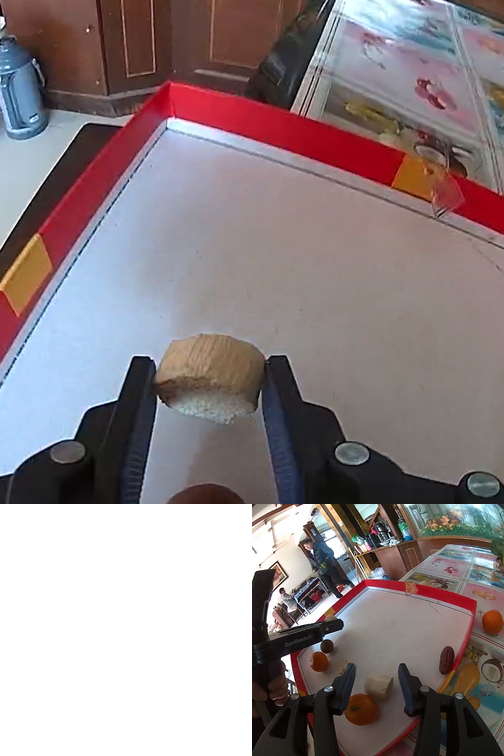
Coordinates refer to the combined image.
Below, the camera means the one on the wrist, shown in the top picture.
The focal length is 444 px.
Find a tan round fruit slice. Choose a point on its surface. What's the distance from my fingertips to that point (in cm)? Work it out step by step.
Where the fingertips would meet: pixel (204, 375), depth ≈ 13.1 cm
Tan round fruit slice: pixel (210, 387), depth ≈ 10.4 cm
Forward = object depth - fingertip depth = 10.4 - 13.1 = -2.7 cm
Right of the fingertips ≈ 0.1 cm
Down from the fingertips ≈ -0.4 cm
Distance = √(forward² + right² + down²) = √((-2.7)² + 0.1² + (-0.4)²) = 2.7 cm
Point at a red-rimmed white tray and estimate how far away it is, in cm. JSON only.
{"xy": [82, 210], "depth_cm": 16.8}
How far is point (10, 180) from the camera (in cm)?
132.4
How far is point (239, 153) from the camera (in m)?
0.218
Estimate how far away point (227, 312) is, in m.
0.164
